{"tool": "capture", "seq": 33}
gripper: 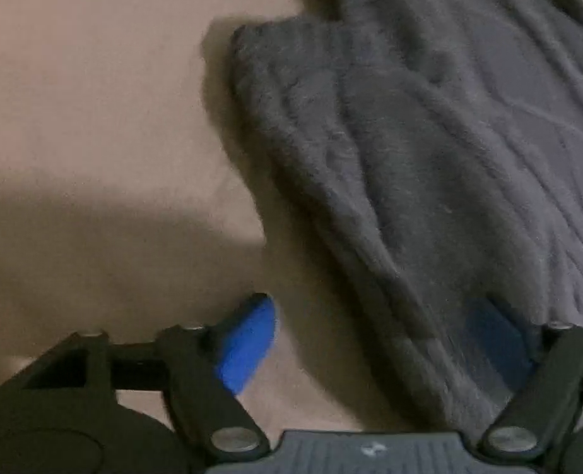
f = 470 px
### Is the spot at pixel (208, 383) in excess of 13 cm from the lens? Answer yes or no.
No.

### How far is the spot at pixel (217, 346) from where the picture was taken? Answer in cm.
10.6

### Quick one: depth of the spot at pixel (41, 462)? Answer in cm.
5.7

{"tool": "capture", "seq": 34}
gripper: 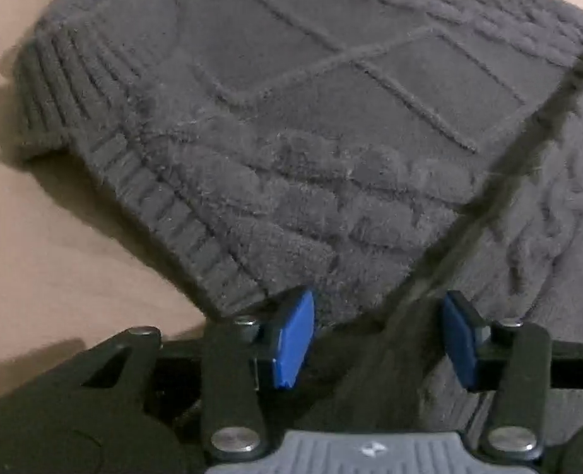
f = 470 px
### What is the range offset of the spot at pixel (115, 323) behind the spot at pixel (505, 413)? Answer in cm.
7.8

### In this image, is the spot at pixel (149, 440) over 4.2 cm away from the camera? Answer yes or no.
Yes.

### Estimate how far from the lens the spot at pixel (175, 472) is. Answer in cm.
6.2

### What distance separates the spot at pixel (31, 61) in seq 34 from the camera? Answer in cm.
14.9

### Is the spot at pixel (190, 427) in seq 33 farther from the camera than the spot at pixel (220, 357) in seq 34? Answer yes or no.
No.

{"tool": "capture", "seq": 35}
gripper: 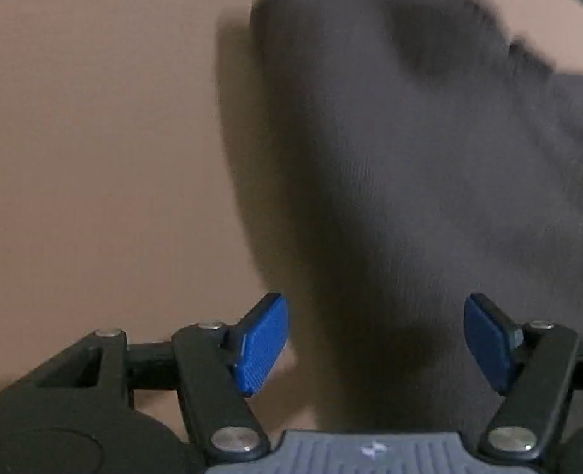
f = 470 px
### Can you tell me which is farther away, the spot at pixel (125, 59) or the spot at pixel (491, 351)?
spot at pixel (125, 59)

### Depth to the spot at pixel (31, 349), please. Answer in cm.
16.8

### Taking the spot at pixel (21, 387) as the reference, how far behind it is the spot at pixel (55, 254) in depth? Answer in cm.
11.8

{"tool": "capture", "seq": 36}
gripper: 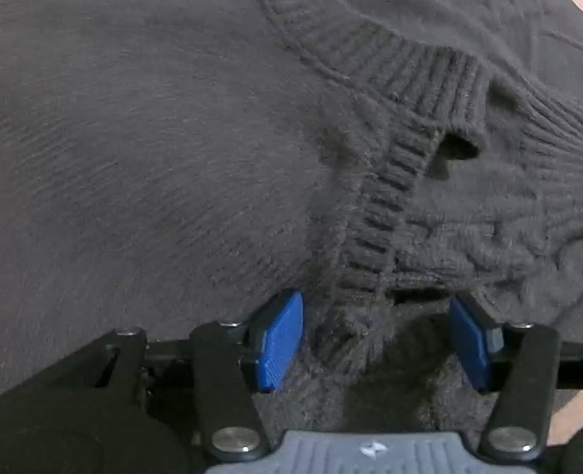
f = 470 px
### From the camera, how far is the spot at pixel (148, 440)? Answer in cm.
6.2

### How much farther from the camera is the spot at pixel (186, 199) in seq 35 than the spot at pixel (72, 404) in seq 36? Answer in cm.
15.5

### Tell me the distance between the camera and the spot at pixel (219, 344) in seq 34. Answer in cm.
9.8

